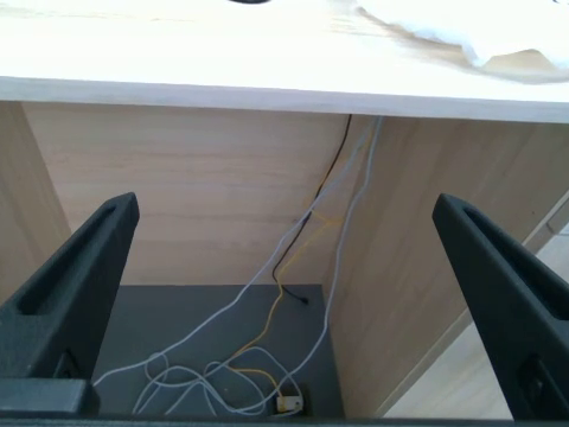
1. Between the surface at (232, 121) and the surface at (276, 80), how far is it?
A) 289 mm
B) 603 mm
B) 603 mm
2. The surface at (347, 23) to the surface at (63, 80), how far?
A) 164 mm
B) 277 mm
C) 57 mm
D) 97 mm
B) 277 mm
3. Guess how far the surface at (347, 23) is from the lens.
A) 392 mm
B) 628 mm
A) 392 mm
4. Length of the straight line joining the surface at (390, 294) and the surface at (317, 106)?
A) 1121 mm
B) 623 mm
B) 623 mm
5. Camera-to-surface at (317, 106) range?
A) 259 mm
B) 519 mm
A) 259 mm
